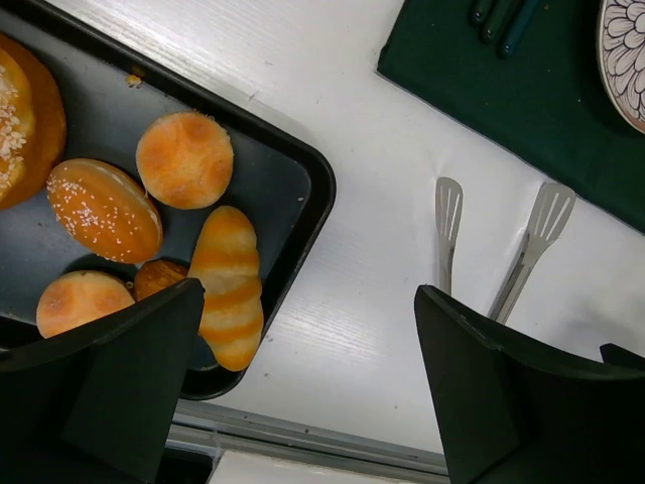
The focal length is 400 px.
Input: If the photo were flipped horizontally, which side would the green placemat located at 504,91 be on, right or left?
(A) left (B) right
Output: (A)
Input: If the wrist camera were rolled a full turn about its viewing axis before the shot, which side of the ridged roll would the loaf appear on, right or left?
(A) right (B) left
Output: (B)
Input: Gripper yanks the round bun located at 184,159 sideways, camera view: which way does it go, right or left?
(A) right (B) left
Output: (A)
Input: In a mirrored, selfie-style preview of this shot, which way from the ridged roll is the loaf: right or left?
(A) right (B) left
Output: (A)
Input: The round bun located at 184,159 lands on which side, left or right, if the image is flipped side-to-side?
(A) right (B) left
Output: (A)
